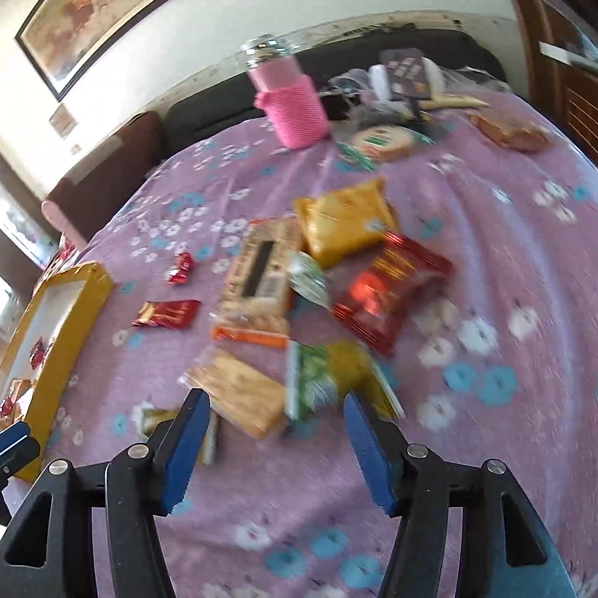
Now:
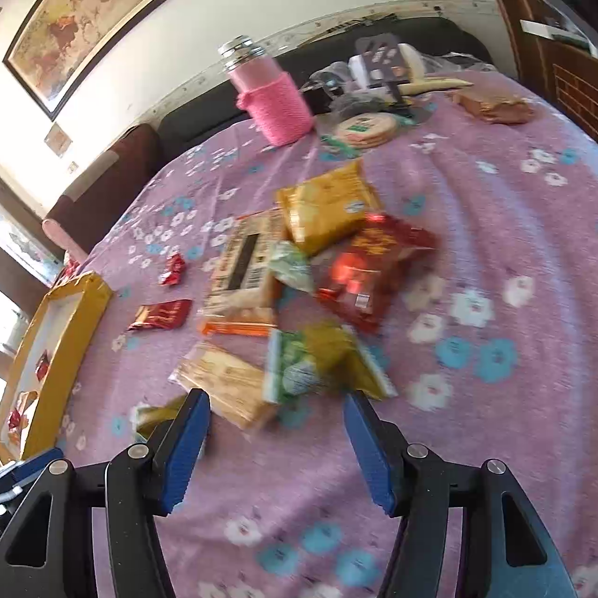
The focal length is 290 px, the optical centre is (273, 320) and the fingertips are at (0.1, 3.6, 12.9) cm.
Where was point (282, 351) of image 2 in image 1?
[300, 366]
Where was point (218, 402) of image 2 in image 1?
[230, 410]
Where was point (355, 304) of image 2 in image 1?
[371, 323]
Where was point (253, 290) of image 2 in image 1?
[268, 299]
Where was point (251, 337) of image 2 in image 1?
[264, 347]
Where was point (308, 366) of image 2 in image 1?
[327, 382]
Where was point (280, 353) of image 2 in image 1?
[299, 367]
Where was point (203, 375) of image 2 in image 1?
[215, 382]
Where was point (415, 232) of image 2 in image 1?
[430, 257]
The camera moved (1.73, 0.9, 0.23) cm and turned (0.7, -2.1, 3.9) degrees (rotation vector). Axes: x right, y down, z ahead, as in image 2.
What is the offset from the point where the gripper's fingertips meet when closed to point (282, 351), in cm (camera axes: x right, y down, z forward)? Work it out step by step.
In image 1: (300, 366)
Lens distortion: small
Corrected for the turn = (300, 366) rotated by (-0.7, 2.1, -3.9) degrees = (314, 368)
Parallax in x = 314 - 282 = 32 px
Pixels from centre = 314 - 273 = 41 px
Depth = (focal length * move right - pixels from centre * move ahead) / parallax = (290 * 1.73 - 41 * 0.23) / 32 = (501.7 - 9.43) / 32 = 492.27 / 32 = 15.4 cm
Right of the camera = (x - centre x) * depth / focal length = (282 - 273) * 15.4 / 290 = 0.5 cm
Down from the camera = (y - centre y) * depth / focal length = (351 - 320) * 15.4 / 290 = 1.6 cm
From the fingertips = (right, down, depth) - fingertips = (0.5, 1.6, 15.4) - (0.1, 3.6, 12.9) = (0.4, -2.0, 2.5) cm
Between the fingers? no
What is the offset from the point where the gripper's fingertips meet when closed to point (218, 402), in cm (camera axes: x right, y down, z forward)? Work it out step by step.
In image 1: (230, 410)
Lens distortion: small
Corrected for the turn = (230, 410) rotated by (-0.7, 2.1, -3.9) degrees = (247, 416)
Parallax in x = 247 - 218 = 29 px
Pixels from centre = 247 - 273 = -26 px
Depth = (focal length * move right - pixels from centre * move ahead) / parallax = (290 * 1.73 - (-26) * 0.23) / 29 = (501.7 - (-5.98)) / 29 = 507.68 / 29 = 17.5 cm
Right of the camera: about -3.5 cm
Down from the camera: about 5.2 cm
From the fingertips = (right, down, depth) - fingertips = (-3.5, 5.2, 17.5) - (0.1, 3.6, 12.9) = (-3.6, 1.6, 4.6) cm
Between the fingers? no
